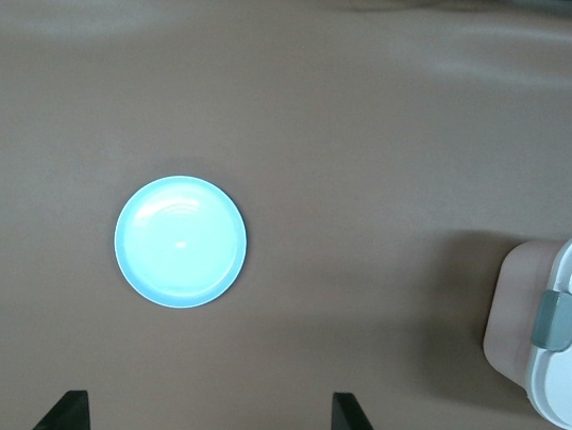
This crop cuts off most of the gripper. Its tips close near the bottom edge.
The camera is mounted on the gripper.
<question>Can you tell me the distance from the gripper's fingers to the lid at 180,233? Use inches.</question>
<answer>17.4</answer>
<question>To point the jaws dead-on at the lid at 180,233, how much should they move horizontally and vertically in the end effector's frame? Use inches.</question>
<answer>2.8 to the left; 2.4 up</answer>
